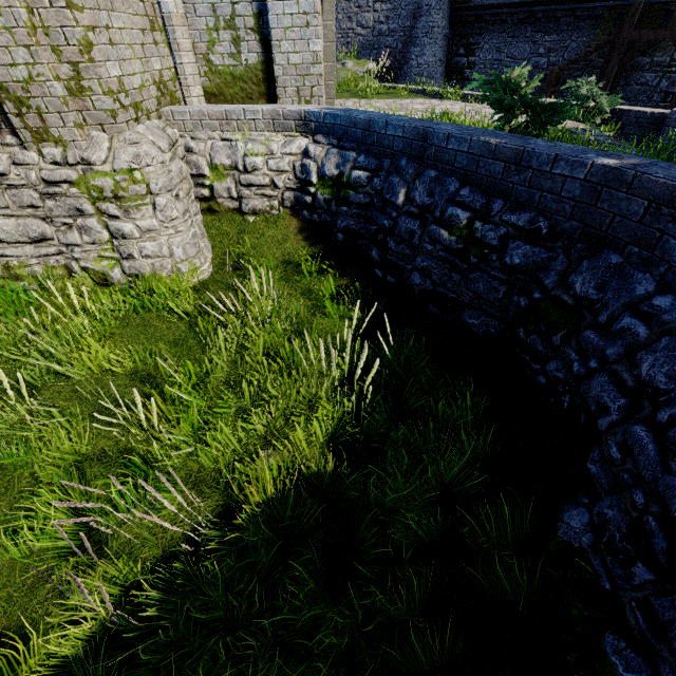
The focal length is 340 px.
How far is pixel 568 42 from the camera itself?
19.1 metres

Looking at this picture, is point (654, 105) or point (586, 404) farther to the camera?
point (654, 105)

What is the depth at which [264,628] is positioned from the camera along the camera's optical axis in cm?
249

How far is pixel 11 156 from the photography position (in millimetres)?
5453

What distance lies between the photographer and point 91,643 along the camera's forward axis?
2668 mm

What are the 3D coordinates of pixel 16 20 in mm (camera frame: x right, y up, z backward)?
(-4148, 4094, -4359)

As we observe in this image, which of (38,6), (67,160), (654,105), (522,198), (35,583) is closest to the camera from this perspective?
(35,583)

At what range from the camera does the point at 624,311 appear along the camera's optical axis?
9.79ft

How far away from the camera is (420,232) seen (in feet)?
15.8

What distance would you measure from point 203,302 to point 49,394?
2554mm

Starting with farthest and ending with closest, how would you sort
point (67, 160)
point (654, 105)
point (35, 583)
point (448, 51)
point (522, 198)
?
point (448, 51) > point (654, 105) > point (67, 160) > point (522, 198) > point (35, 583)

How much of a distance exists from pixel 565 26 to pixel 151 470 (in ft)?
92.9

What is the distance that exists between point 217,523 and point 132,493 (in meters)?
0.90

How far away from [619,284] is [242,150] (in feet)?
20.3

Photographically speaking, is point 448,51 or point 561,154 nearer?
point 561,154

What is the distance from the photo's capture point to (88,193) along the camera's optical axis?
5.61 metres

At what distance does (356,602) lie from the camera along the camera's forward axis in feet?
8.86

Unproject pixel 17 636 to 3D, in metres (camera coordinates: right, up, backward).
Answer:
(-2.58, -2.40, -2.72)

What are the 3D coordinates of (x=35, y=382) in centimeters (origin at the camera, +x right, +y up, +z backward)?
(-412, -61, -460)

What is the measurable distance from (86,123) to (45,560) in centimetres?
595

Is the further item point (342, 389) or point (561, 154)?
point (342, 389)

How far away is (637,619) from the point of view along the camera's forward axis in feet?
6.88

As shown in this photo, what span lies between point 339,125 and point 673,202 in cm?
478
